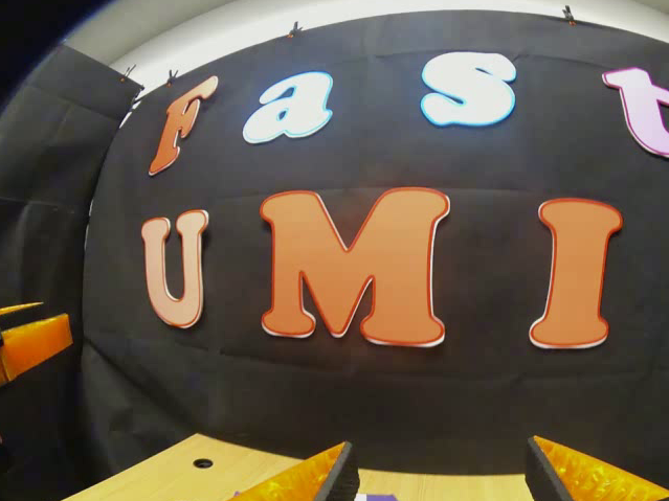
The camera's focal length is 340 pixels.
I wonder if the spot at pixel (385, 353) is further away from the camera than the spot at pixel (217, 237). No
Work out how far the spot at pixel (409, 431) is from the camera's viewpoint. 22.6 inches
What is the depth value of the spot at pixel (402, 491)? 20.4 inches
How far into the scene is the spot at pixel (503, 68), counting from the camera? 20.6 inches
